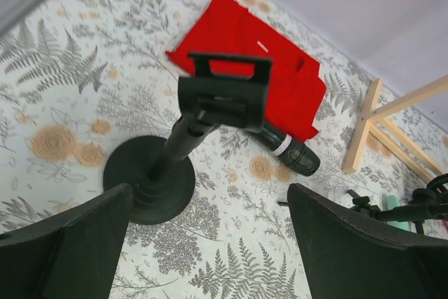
How far would the fingers have to move in a straight line to touch the black microphone? Report lengths in cm. Tell me briefly. Answer: Approximately 27.9 cm.
quick check: the round-base stand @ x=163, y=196 left or right of the tool tip
Tell me briefly. Answer: For the round-base stand, it's left.
Which way to the red cloth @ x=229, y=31 from the tool tip, left or right? Tell me briefly. Answer: Right for the red cloth.
How far forward, along the gripper's axis, is the red cloth from the tips of the jaws? Report lengths in cm. Tell me briefly. Answer: Approximately 36.4 cm.
depth of the round-base stand
Report lengths in cm. Tell me briefly. Answer: 32.1 cm.
